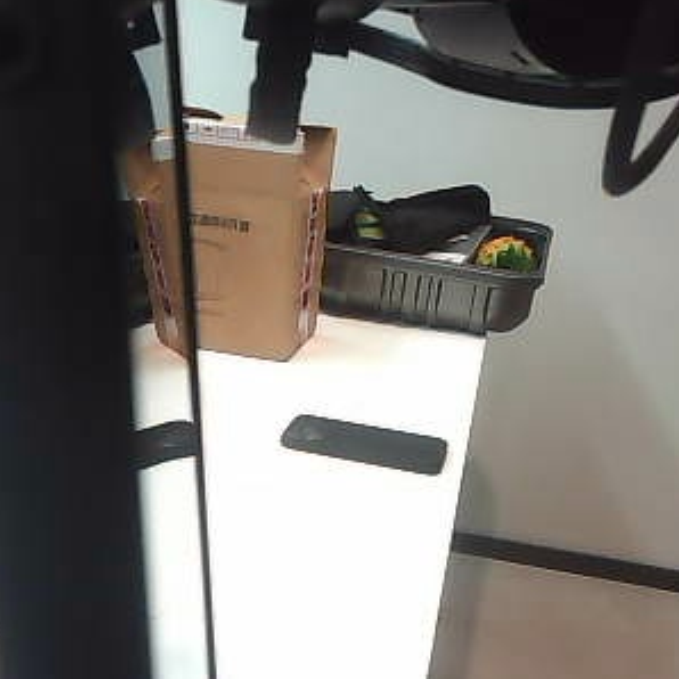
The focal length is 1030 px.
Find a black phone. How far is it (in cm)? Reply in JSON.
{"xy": [340, 438], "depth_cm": 107.3}
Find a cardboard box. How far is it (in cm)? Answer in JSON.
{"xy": [260, 192], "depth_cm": 127.7}
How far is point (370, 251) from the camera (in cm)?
153.5
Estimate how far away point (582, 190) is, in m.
2.142
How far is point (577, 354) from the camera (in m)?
2.237
